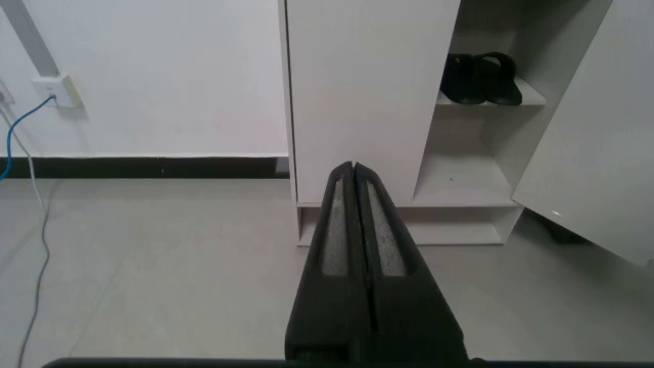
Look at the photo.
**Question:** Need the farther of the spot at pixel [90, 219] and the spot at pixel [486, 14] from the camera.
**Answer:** the spot at pixel [90, 219]

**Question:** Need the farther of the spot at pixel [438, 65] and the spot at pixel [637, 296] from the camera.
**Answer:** the spot at pixel [637, 296]

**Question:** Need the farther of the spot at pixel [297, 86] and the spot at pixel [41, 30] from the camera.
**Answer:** the spot at pixel [41, 30]

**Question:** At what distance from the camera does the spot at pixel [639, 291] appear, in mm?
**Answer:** around 811 mm

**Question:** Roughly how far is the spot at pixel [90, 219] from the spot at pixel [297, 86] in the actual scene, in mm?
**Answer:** around 766 mm

